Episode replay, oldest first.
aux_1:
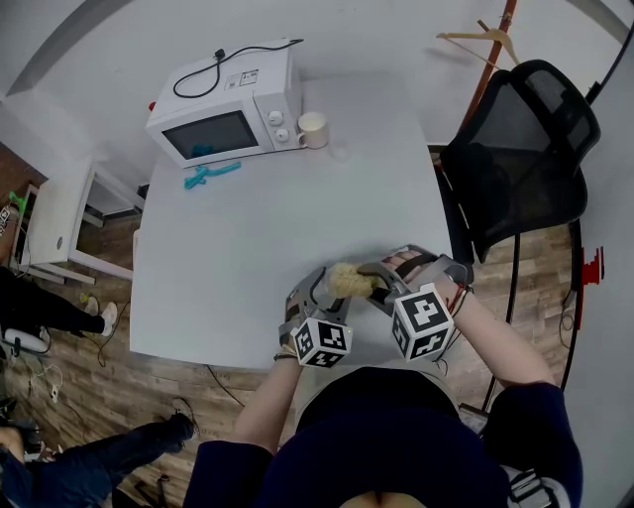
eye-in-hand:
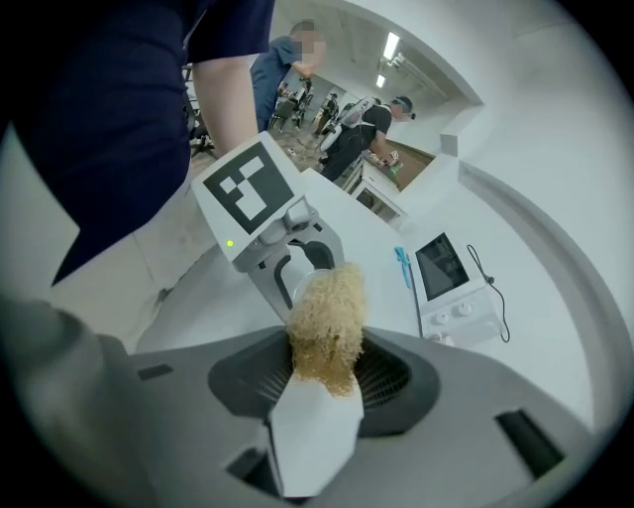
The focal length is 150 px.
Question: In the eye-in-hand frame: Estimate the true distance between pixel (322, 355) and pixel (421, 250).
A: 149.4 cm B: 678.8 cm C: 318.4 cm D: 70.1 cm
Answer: D

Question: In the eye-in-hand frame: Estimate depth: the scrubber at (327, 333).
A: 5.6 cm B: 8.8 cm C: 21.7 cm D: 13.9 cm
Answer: B

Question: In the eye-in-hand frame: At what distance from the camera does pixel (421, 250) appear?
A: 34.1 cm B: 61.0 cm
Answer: B

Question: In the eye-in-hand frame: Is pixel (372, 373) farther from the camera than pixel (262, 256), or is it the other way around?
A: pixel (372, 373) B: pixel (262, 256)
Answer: B

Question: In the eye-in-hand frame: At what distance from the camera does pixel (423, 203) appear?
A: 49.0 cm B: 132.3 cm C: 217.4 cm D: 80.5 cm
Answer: B

